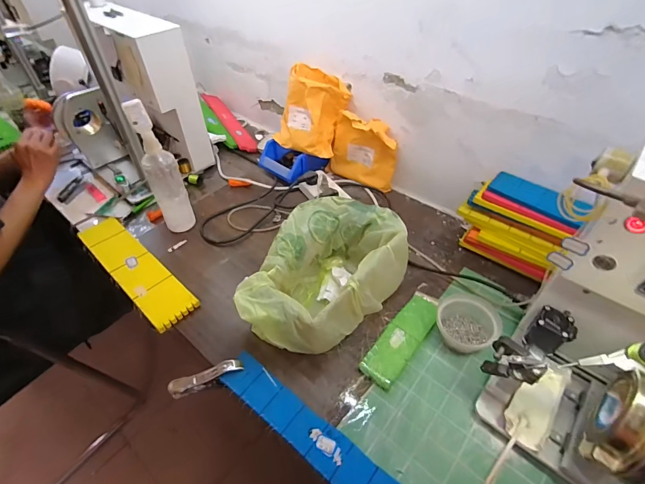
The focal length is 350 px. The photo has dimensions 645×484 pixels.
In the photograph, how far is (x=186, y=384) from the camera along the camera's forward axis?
1.770 feet

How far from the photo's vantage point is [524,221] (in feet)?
2.006

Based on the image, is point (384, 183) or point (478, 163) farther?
point (384, 183)

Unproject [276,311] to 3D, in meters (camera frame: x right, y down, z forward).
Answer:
(-0.069, 0.103, 0.513)

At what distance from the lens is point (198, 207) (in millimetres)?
837

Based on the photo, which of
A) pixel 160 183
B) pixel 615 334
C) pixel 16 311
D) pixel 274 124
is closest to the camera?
pixel 615 334

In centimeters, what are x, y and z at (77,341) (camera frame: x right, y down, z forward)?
(-62.2, 25.3, 87.7)

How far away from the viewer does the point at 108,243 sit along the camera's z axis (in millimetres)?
727

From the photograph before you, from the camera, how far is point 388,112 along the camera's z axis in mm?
766

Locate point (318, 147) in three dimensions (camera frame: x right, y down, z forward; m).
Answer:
(-0.010, -0.229, 0.833)

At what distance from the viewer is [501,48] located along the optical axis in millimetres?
575

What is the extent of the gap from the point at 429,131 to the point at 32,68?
1.337 metres

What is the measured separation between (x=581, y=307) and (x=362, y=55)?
2.034ft

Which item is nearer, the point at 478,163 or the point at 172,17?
the point at 478,163

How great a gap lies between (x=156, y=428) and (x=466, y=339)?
1036mm

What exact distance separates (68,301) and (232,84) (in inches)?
30.08

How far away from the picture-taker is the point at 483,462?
18.07 inches

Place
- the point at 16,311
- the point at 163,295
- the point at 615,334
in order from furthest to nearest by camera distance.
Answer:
the point at 16,311 → the point at 163,295 → the point at 615,334

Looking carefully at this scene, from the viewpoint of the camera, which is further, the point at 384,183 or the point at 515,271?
the point at 384,183

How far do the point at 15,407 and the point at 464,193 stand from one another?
1551 millimetres

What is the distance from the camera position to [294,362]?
566 mm

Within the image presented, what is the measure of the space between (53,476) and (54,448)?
82mm

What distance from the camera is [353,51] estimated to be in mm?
748
